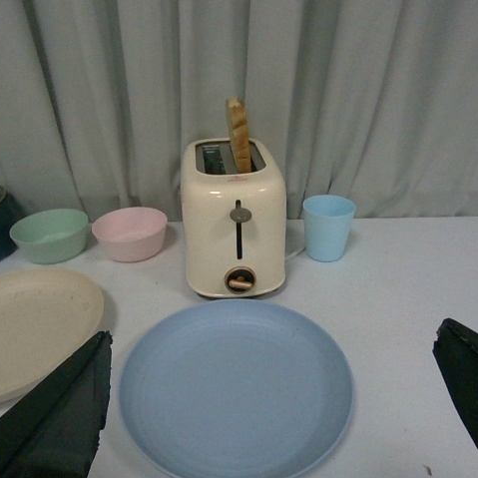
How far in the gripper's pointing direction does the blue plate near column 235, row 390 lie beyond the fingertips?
19.1 cm along the approach axis.
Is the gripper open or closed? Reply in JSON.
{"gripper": "open"}
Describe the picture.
A cream toaster with a piece of bread sticking out stands on a white table with a blue plate, a beige plate, green and pink bowls and a light blue cup, in front of a grey curtain.
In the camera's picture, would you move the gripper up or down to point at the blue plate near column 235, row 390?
I'd say down.
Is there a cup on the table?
Yes, there is.
